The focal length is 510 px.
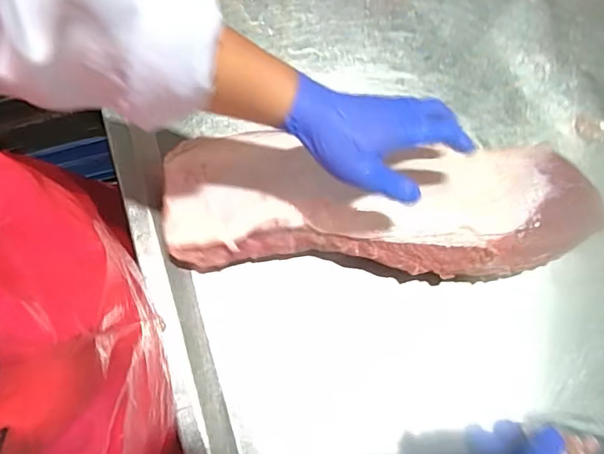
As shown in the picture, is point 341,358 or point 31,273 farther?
point 341,358

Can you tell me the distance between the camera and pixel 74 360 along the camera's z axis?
294 millimetres

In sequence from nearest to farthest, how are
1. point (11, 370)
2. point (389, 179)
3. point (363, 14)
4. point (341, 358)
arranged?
1. point (11, 370)
2. point (389, 179)
3. point (341, 358)
4. point (363, 14)

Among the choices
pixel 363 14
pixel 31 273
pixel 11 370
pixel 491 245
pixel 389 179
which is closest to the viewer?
pixel 11 370

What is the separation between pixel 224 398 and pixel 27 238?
301mm

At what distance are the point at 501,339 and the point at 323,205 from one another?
24.1 centimetres

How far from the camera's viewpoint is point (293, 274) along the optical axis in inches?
22.30

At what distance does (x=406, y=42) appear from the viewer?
24.76 inches

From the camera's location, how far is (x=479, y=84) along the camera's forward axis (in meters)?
0.62

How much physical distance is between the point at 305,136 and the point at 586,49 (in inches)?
17.55

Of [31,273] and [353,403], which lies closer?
[31,273]

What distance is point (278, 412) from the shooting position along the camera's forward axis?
1.762 ft

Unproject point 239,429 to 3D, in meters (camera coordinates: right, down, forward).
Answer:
(-0.065, 0.210, 0.530)

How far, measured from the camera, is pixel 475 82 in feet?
2.04

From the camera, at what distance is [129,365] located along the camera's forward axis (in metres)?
0.34

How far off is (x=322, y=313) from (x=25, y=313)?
13.65 inches

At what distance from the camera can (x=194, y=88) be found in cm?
35.0

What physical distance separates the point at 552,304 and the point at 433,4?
38.8 cm

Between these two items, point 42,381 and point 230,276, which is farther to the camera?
point 230,276

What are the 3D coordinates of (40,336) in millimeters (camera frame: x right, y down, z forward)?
(-142, 59, 274)

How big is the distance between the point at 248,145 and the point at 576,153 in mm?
380

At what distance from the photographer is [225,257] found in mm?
526

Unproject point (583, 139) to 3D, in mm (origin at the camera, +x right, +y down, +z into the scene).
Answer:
(329, -102, 600)
